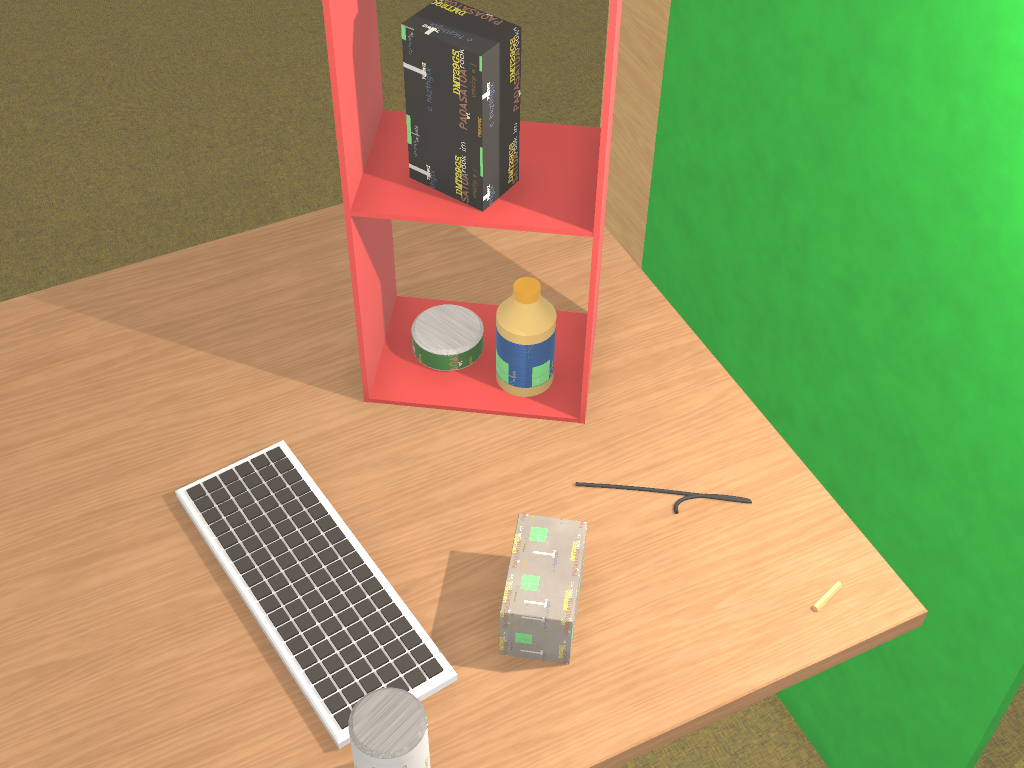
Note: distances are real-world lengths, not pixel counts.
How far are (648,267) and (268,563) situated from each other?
99.8cm

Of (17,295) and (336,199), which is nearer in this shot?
(17,295)

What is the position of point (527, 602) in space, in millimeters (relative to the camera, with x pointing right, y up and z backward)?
(15, -206, -1231)

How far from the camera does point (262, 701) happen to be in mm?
1241

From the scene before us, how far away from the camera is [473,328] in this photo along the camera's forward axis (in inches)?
60.46

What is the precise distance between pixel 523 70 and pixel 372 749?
2.671 meters

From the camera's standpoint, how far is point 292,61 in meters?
3.504

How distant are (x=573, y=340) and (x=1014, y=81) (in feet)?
1.868

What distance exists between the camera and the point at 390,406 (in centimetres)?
150.4

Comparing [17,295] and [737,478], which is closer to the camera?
[737,478]

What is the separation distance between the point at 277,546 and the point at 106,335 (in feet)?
1.345

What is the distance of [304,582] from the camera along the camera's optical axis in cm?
131.5

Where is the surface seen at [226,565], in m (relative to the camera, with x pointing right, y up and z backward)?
(-0.291, -0.185, -1.331)

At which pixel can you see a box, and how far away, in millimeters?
(542, 588), 1242 millimeters

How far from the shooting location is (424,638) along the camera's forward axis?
1.275m

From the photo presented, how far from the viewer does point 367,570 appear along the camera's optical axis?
1326mm

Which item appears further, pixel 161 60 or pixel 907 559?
pixel 161 60

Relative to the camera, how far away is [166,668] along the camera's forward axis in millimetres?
1264
